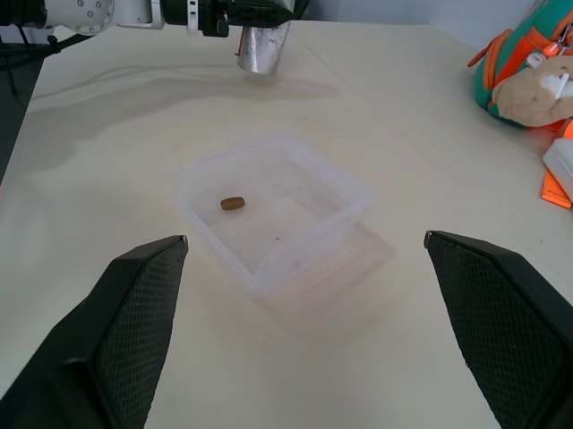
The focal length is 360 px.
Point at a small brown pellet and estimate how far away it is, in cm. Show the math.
Location: (234, 202)
Edges: (221, 205), (244, 201)
Span in pixels = √((244 − 221)² + (205 − 201)²) = 23 px
Real span ≈ 1.8 cm
Depth = focal length × real span / span in pixels = 360 × 1.8 / 23 = 28.2 cm
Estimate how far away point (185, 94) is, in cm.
39.8
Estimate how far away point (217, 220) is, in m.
0.268
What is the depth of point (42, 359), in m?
0.056
